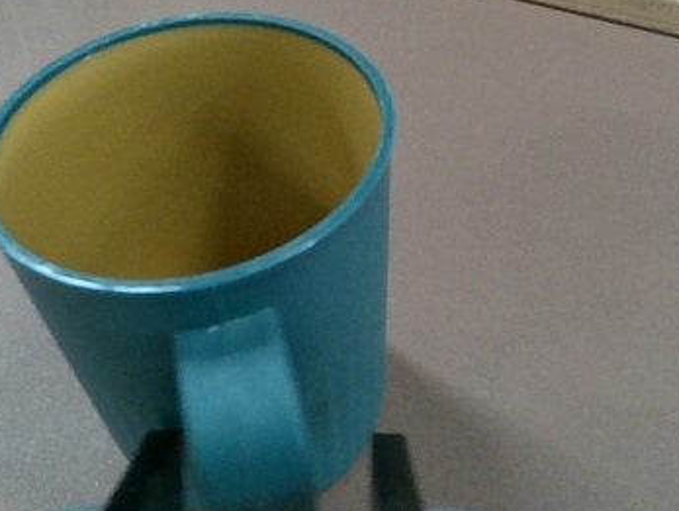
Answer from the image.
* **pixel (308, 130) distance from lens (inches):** 6.7
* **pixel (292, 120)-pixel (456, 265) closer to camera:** pixel (292, 120)
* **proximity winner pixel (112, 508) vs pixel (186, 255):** pixel (112, 508)
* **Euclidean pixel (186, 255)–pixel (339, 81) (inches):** 3.1
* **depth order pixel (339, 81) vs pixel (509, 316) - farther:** pixel (509, 316)
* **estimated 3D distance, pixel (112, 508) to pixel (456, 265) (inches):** 5.6
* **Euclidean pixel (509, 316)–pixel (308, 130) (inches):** 3.7
